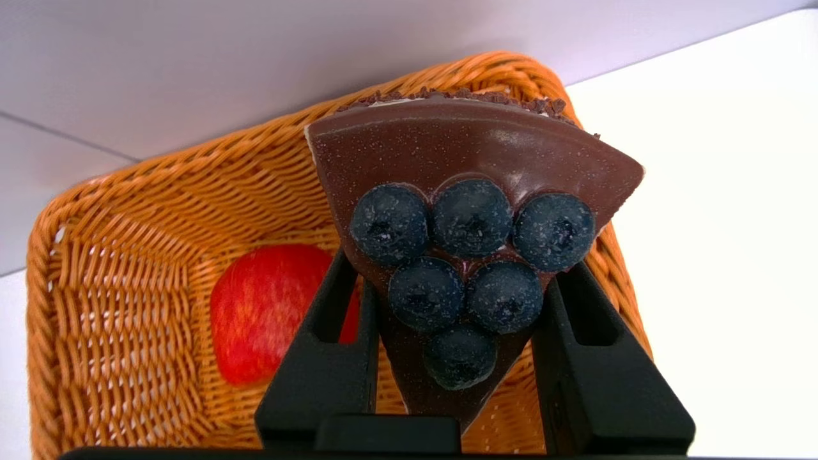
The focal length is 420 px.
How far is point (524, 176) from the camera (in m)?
0.078
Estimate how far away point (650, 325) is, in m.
0.242
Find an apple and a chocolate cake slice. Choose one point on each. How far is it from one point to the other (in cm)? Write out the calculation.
Apple: at (265, 288), depth ~ 19.4 cm
Chocolate cake slice: at (478, 190), depth ~ 7.6 cm
Difference across the image ~ 8.8 cm
Depth difference = 19.4 - 7.6 = 11.8 cm
Distance = sqrt(difference across the image**2 + depth difference**2) = sqrt(8.8**2 + 11.8**2) = 14.7 cm
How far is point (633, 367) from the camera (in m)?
0.072
